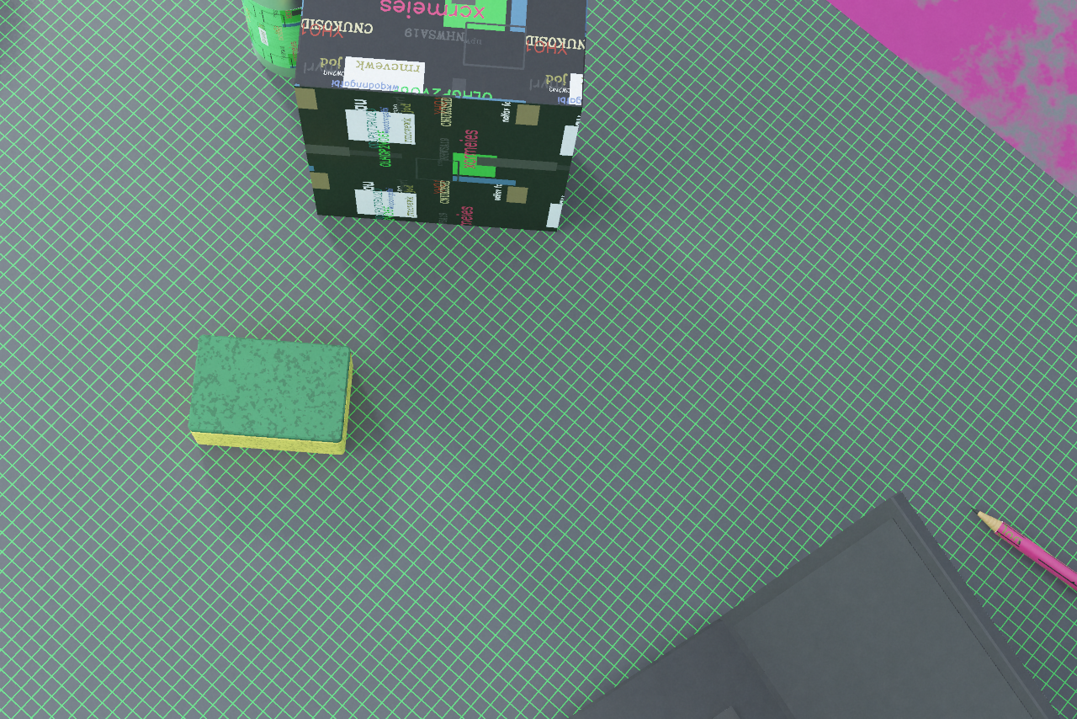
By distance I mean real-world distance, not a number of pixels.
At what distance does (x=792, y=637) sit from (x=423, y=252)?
345mm

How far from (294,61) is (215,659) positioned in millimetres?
388

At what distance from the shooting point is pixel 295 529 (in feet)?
3.526

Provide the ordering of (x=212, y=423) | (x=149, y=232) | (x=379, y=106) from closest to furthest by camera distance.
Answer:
(x=379, y=106)
(x=212, y=423)
(x=149, y=232)

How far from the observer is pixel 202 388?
105.4 centimetres

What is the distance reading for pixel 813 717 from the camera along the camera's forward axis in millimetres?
1025

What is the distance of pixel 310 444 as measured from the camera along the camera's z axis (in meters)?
1.063

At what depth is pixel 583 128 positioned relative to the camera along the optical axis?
3.802 feet

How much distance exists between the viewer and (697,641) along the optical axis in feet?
3.475

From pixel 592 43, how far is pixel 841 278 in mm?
233

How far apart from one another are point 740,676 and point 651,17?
0.450 metres

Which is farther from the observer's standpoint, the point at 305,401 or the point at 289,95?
the point at 289,95

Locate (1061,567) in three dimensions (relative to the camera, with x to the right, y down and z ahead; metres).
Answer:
(0.330, 0.131, 1.088)

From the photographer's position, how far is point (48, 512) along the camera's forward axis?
106.9 cm

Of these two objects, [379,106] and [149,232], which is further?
[149,232]

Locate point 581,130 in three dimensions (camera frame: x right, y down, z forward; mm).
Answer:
(29, -153, 1158)

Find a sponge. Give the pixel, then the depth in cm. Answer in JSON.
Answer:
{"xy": [271, 394], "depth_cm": 105.5}

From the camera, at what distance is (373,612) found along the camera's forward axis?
41.89 inches
